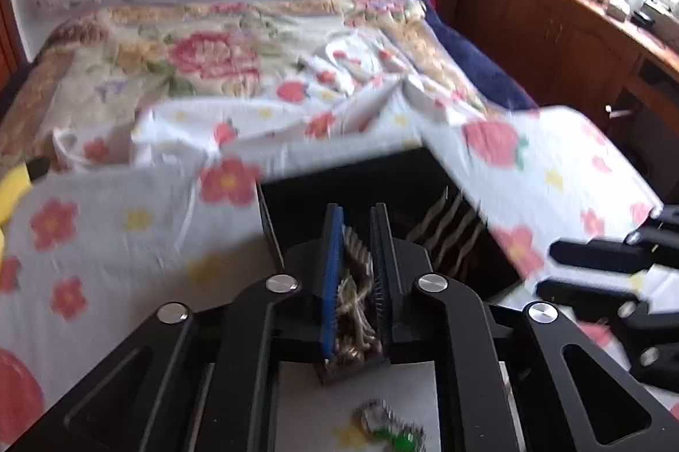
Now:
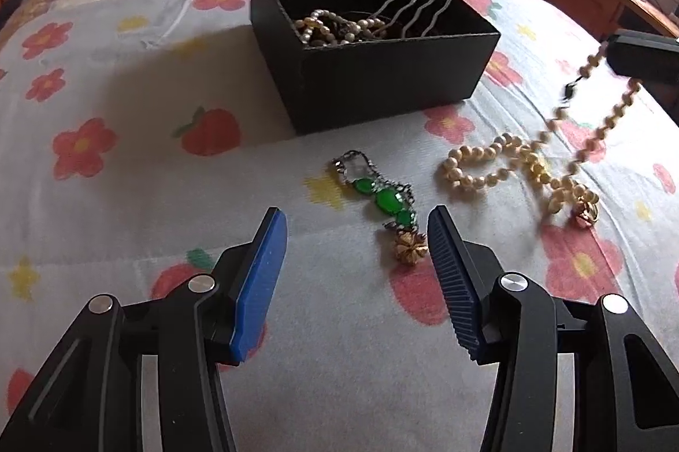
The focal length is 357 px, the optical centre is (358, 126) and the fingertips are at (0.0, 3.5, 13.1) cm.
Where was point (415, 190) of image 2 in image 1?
[426, 427]
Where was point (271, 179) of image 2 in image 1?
[305, 430]
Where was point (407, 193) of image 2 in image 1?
[419, 433]
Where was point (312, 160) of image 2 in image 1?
[339, 410]
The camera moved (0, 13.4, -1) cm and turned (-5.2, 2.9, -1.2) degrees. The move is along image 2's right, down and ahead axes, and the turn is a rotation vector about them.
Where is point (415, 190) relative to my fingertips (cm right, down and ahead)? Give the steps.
Match in image 1: (426, 427)
Lens distortion: too large to triangulate
Depth ~ 18.1 cm
Right of the camera = (x - centre x) * depth / focal length = (415 - 358) * 18.1 / 357 = 2.9 cm
Down from the camera = (y - centre y) * depth / focal length = (190 - 126) * 18.1 / 357 = 3.2 cm
From the fingertips = (right, down, depth) - fingertips = (2.9, 3.2, 18.1) - (0.0, 3.5, 13.1) = (2.9, -0.3, 5.0) cm
Would the fingertips close on that exact spot? no
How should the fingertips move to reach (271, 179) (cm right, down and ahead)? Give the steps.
Match in image 1: (305, 430)
Lens distortion: too large to triangulate
Depth ~ 16.9 cm
Right of the camera = (x - centre x) * depth / focal length = (271 - 358) * 16.9 / 357 = -4.1 cm
Down from the camera = (y - centre y) * depth / focal length = (179 - 126) * 16.9 / 357 = 2.5 cm
From the fingertips = (right, down, depth) - fingertips = (-4.1, 2.5, 16.9) - (0.0, 3.5, 13.1) = (-4.1, -1.0, 3.8) cm
Would the fingertips close on that exact spot? no
